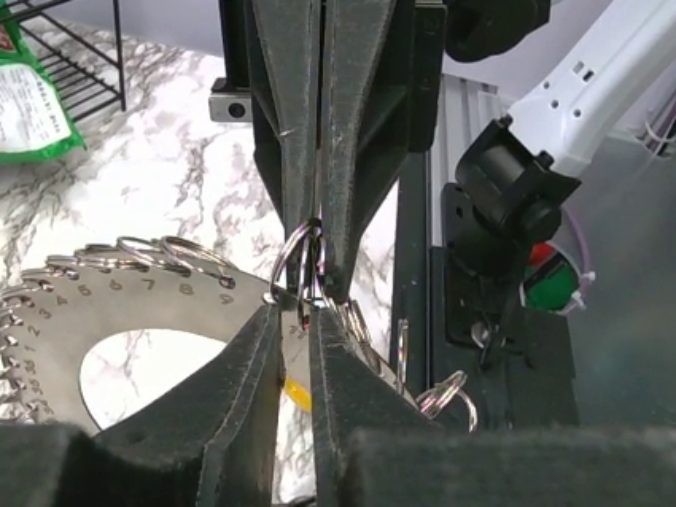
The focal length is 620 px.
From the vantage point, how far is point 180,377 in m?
0.462

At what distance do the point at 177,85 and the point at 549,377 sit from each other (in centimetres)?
48.8

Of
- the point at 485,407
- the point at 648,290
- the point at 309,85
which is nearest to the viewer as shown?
the point at 309,85

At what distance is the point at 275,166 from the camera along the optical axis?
19.9 cm

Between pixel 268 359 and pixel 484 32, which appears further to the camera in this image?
pixel 484 32

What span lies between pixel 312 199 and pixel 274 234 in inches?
16.72

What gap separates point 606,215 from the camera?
689 millimetres

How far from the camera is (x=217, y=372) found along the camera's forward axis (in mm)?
100

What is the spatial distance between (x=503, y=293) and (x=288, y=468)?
0.255 metres

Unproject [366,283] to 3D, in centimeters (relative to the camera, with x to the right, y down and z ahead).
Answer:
(2.5, 2.7, 55.9)

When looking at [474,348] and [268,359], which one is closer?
[268,359]

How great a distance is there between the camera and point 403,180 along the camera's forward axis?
66.0 cm

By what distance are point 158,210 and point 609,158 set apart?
0.538 meters

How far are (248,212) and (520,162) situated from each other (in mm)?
249

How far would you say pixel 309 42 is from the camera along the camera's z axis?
15.6 cm

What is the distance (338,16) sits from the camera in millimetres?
155

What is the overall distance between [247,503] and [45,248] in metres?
0.483

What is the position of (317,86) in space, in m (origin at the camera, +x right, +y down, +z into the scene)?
(-0.005, -0.042, 0.156)

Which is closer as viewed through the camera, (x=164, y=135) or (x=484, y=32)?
(x=484, y=32)

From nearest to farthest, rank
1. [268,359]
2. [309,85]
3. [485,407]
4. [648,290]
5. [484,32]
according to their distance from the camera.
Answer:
[268,359], [309,85], [484,32], [485,407], [648,290]

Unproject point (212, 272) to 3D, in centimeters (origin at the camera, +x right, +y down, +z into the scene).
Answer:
(-3.2, 0.5, 15.6)

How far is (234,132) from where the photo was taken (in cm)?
65.3

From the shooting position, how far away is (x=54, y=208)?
0.538 metres
